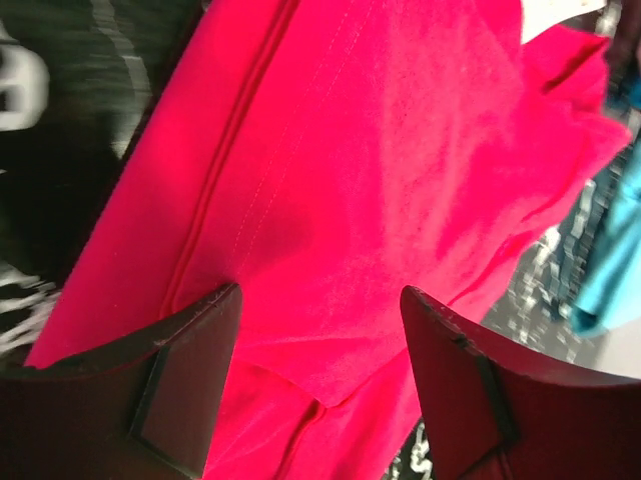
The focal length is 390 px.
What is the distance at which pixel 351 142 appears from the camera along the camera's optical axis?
151 mm

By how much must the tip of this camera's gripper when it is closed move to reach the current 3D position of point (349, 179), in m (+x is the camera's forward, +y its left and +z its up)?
(0.007, -0.013, 0.045)

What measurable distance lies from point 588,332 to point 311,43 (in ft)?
1.412

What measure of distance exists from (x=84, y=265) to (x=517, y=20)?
0.214 meters

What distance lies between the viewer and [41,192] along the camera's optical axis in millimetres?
105

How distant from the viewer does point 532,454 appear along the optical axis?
0.060 m

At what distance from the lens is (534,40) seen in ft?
0.687

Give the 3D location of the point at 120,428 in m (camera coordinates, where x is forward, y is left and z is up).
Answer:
(0.064, 0.033, -0.030)

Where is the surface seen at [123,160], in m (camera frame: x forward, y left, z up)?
(0.114, 0.058, 0.024)

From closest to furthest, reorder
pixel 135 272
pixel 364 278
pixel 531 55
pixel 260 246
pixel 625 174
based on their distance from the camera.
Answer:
pixel 135 272 < pixel 260 246 < pixel 364 278 < pixel 531 55 < pixel 625 174

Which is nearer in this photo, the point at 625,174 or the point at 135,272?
the point at 135,272

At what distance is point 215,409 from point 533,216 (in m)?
0.245

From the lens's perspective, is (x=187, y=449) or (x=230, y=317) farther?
(x=230, y=317)

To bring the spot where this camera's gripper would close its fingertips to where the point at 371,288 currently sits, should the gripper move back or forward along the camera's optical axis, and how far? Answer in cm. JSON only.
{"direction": "forward", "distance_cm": 3.9}

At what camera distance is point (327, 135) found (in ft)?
0.476

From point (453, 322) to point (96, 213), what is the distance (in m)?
0.107

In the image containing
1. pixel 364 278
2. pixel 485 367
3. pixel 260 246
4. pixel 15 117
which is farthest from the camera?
pixel 364 278

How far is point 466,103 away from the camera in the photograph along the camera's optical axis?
7.51 inches

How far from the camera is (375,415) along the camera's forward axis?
242 mm

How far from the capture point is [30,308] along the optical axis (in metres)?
0.114

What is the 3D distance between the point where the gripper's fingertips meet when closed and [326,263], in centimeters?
1.7

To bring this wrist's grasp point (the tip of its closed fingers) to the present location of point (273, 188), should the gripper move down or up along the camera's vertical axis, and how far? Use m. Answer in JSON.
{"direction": "up", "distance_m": 0.039}

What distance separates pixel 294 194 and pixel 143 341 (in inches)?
3.04

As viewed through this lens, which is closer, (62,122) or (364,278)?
(62,122)

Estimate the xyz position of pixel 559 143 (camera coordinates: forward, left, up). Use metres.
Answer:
(0.259, -0.159, 0.067)

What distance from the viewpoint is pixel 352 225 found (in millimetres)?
164
